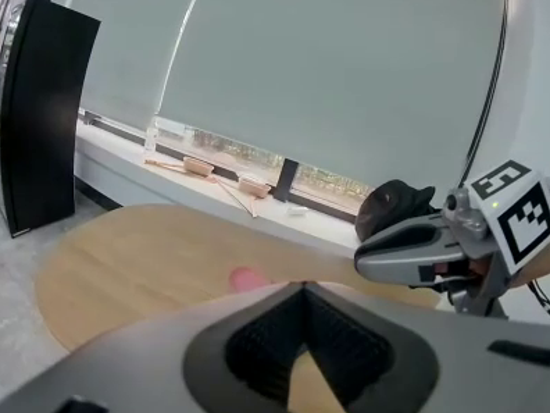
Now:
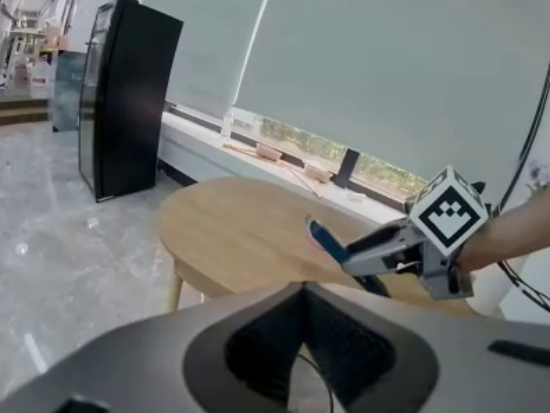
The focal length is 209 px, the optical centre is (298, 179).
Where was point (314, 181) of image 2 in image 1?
[249, 197]
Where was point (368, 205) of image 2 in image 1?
[312, 219]
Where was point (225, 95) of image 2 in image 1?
[150, 104]
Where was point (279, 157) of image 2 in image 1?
[211, 171]
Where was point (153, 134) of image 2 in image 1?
[67, 152]
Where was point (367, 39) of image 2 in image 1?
[303, 39]
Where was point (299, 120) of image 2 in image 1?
[230, 129]
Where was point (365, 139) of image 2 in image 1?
[309, 150]
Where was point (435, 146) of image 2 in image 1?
[379, 152]
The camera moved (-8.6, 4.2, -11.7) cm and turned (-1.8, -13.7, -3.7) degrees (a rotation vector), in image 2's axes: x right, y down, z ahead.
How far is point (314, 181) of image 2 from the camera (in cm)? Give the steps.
Match in image 1: (249, 197)
Lens distortion: small
Corrected for the turn = (249, 197) rotated by (1.8, 13.7, 3.7) degrees = (299, 188)
Shift in x = 299 - 314 = -15 px
Pixels from centre = 299 - 298 = 1 px
Depth = (focal length × move right - pixels from centre × move ahead) / shift = (209 × (-8.6) - 1 × (-11.7)) / (-15) = (-1797.4 - (-11.7)) / (-15) = -1785.7 / (-15) = 119.0 cm
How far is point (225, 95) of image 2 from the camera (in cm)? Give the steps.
Match in image 1: (150, 104)
Lens distortion: too large to triangulate
Estimated depth ≈ 139.4 cm
